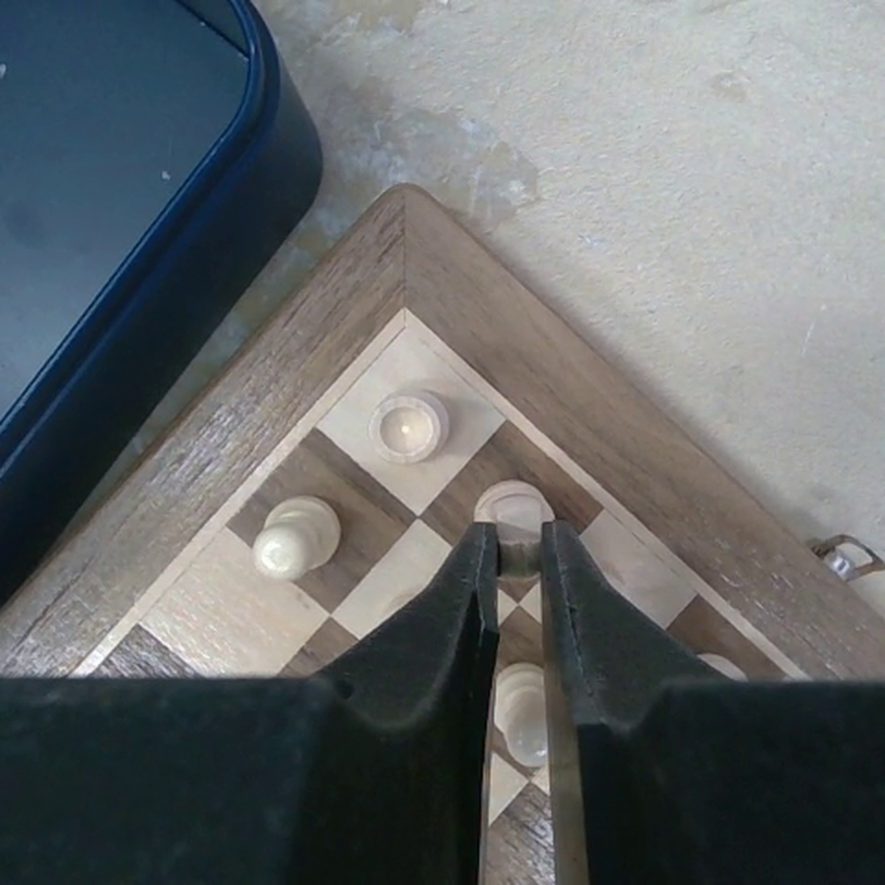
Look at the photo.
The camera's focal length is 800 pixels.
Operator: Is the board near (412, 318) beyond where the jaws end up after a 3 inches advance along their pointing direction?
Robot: Nope
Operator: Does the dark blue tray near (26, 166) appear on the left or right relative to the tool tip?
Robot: Left
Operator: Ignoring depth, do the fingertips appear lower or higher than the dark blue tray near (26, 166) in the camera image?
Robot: Lower
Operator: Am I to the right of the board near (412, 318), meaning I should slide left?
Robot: Yep
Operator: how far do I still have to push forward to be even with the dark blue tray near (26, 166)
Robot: 91 millimeters
